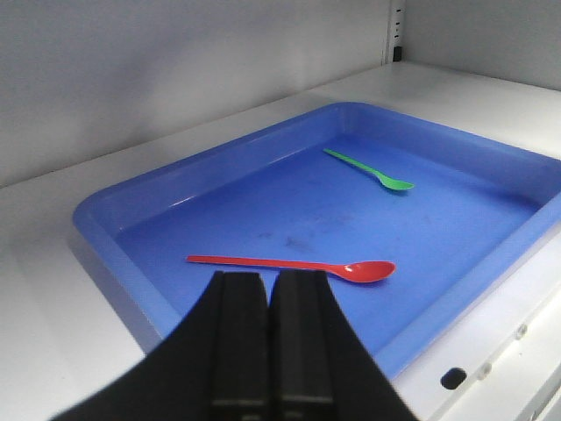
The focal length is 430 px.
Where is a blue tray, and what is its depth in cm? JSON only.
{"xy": [264, 195], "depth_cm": 38.2}
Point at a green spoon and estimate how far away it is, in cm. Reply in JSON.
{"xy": [396, 184], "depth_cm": 37.5}
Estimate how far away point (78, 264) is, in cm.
31.8
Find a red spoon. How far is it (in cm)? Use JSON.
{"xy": [361, 272], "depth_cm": 28.4}
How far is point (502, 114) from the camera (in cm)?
51.6
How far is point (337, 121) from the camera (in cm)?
48.0
